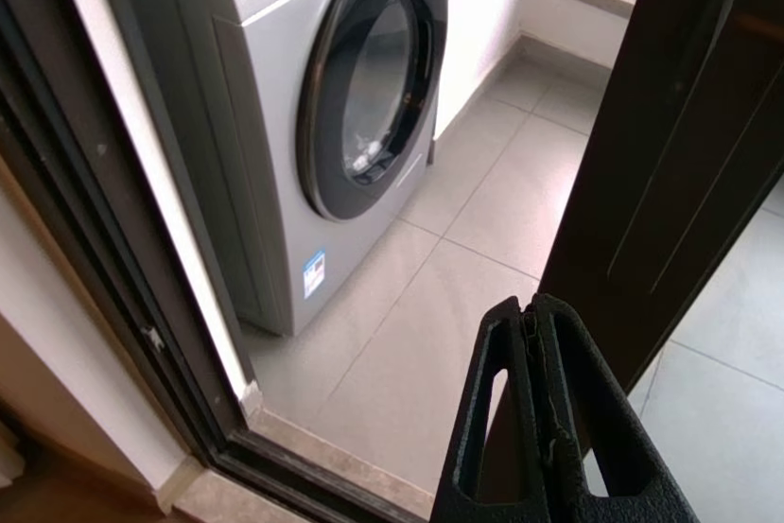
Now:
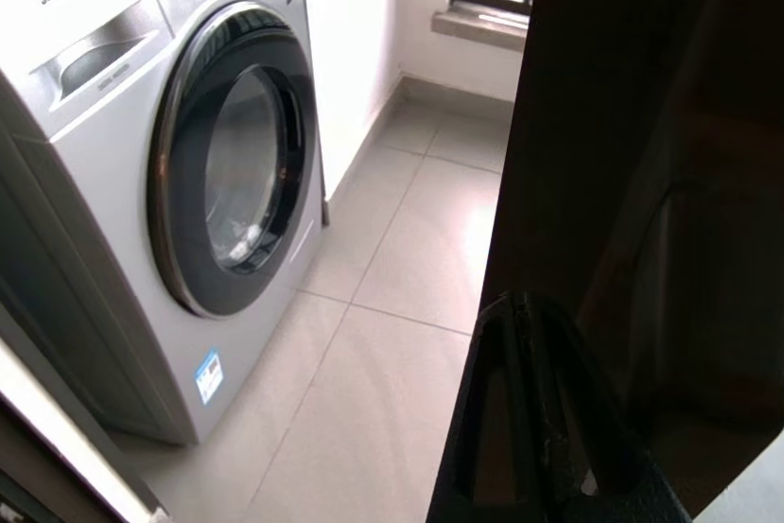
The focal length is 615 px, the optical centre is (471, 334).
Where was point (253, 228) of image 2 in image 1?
[375, 144]
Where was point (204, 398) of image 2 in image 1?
[306, 293]
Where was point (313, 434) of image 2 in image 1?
[393, 346]
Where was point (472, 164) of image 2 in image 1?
[571, 126]
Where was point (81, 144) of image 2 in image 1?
[263, 36]
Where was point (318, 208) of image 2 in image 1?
[427, 144]
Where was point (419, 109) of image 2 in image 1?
[531, 69]
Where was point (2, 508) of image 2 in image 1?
[152, 332]
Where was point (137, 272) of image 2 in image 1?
[280, 160]
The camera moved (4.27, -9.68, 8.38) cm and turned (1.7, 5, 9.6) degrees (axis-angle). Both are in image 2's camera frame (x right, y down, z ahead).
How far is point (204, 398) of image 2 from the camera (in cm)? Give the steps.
Same point in image 1: (306, 293)
Lens distortion: small
With the camera's turn undone = (306, 293) rotated by (-1.7, -5, -9.6) degrees = (244, 344)
Parallax in y = 344 - 398 = -54 px
Pixels from centre = 344 - 334 = 10 px
Depth = (focal length · move down - pixels from centre · move ahead) / parallax = (615 · (-9.68) - 10 · 8.38) / (-54) = (-5953.2 - 83.8) / (-54) = -6037 / (-54) = 111.8 cm
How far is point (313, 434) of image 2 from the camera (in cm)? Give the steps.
Same point in image 1: (393, 346)
Lens distortion: small
With the camera's turn undone = (393, 346) rotated by (-1.7, -5, -9.6) degrees = (343, 382)
Parallax in y = 382 - 434 = -52 px
Pixels from centre = 382 - 334 = 48 px
Depth = (focal length · move down - pixels from centre · move ahead) / parallax = (615 · (-9.68) - 48 · 8.38) / (-52) = (-5953.2 - 402.24) / (-52) = -6355.44 / (-52) = 122.2 cm
